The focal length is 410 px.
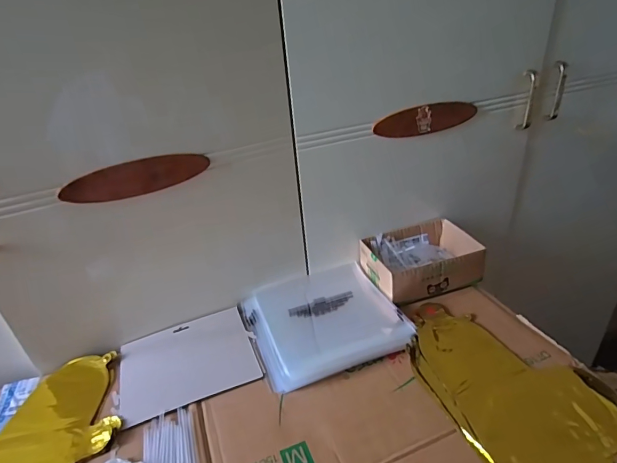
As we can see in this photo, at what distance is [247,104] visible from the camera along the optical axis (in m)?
0.782

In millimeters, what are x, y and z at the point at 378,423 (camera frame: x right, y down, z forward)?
(87, 238, 505)

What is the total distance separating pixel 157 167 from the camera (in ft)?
1.851

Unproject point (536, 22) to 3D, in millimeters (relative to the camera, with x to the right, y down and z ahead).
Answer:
(399, -366, 711)

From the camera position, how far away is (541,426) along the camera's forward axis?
0.498 metres

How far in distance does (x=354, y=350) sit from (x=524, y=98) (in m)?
0.527

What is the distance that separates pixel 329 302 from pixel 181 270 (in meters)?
0.260

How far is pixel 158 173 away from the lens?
1.862 ft

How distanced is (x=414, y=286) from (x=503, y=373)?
0.182m

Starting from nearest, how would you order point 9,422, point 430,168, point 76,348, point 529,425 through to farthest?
point 529,425
point 9,422
point 76,348
point 430,168

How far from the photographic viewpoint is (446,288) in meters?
0.698

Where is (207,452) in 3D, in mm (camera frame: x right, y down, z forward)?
(-123, 270, 497)

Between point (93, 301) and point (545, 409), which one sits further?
point (93, 301)

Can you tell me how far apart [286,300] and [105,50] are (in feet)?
1.694

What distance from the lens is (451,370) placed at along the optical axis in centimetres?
57.5

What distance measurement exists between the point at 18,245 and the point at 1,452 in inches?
10.44

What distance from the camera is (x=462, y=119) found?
0.709 meters

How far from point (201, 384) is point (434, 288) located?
1.324 feet

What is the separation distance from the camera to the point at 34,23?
1.960 feet

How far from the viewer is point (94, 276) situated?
63.4 cm

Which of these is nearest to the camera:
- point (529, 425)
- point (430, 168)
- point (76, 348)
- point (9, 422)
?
point (529, 425)

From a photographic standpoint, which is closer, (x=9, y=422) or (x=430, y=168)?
(x=9, y=422)

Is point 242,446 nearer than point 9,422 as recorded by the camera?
Yes
